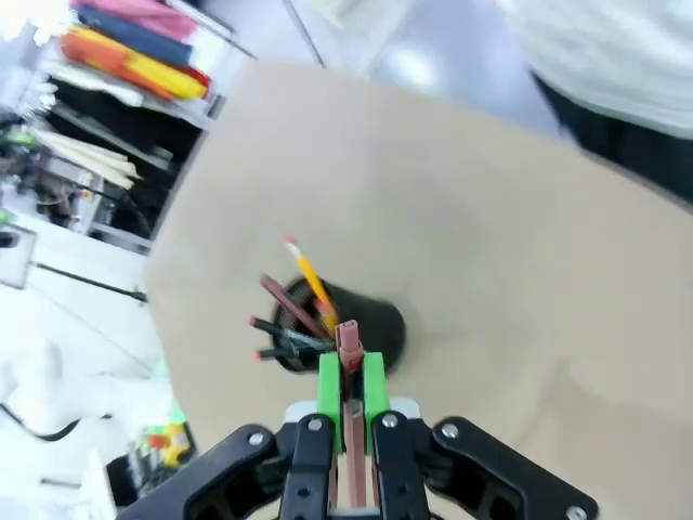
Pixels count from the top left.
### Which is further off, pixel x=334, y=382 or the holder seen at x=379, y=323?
The holder seen at x=379, y=323.

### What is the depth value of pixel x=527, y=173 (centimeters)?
About 32.1 centimeters.

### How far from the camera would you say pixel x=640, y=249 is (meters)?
About 0.241 meters.

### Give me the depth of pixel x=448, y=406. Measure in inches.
About 12.6 inches.

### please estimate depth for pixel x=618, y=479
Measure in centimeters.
About 20.7 centimeters.

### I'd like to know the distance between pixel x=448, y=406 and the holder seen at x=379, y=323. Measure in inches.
About 3.8 inches.

